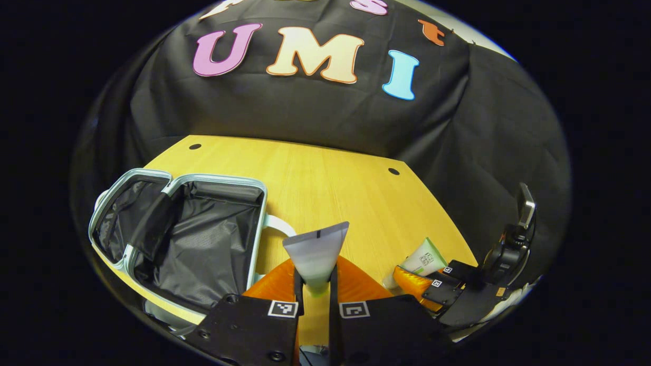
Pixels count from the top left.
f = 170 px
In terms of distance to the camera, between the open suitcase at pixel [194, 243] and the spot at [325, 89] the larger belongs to the spot at [325, 89].
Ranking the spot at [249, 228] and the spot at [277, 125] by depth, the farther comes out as the spot at [277, 125].
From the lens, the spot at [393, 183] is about fifty-seven centimetres away.
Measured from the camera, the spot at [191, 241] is twenty-three centimetres away.
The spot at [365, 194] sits forty-eight centimetres from the camera.
